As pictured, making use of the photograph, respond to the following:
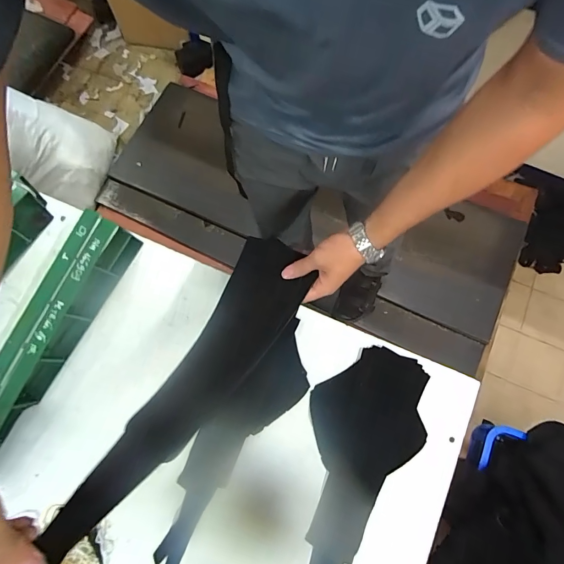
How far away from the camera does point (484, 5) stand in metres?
0.220

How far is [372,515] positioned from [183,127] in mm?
1485

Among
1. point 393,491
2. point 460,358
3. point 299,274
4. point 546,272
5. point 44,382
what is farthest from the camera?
point 546,272

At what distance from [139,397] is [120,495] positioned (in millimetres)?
305

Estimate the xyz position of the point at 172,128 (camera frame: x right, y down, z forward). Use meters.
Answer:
(-0.442, -0.620, 1.502)

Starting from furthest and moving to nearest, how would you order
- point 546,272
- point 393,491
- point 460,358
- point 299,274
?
1. point 546,272
2. point 460,358
3. point 393,491
4. point 299,274

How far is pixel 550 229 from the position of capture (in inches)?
55.79

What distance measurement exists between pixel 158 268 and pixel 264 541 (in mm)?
527

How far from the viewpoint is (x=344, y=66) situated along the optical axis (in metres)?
0.307

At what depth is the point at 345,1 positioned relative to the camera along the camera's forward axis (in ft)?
0.756

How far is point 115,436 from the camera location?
2.067 feet

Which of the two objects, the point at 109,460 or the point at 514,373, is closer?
the point at 109,460

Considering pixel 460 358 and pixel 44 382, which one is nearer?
pixel 44 382

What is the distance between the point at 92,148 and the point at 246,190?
3.274ft

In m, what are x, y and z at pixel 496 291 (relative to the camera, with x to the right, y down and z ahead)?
(0.795, 0.035, 1.298)

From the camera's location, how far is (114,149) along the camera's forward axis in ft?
5.091

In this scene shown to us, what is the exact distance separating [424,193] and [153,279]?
0.527 m

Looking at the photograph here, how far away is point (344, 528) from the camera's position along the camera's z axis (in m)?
0.573

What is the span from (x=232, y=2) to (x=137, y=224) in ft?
4.182

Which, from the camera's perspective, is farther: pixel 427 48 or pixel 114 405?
pixel 114 405

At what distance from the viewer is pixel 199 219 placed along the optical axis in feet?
4.663

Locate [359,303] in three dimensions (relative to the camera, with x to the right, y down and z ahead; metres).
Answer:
(0.276, 0.076, 1.256)

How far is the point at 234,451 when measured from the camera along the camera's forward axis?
0.626 metres
